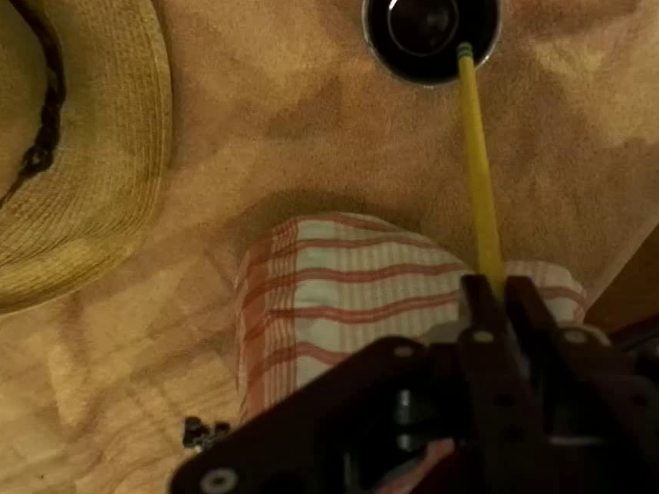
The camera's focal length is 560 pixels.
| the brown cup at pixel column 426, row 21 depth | 36.4 cm |
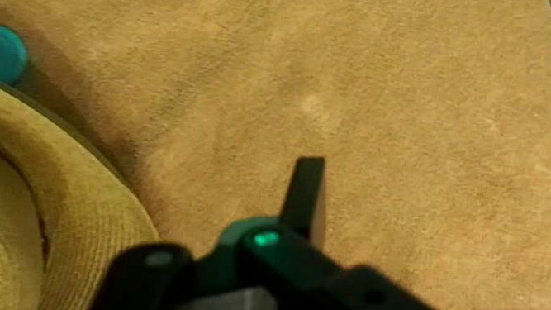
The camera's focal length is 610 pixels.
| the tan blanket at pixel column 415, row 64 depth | 47.7 cm |
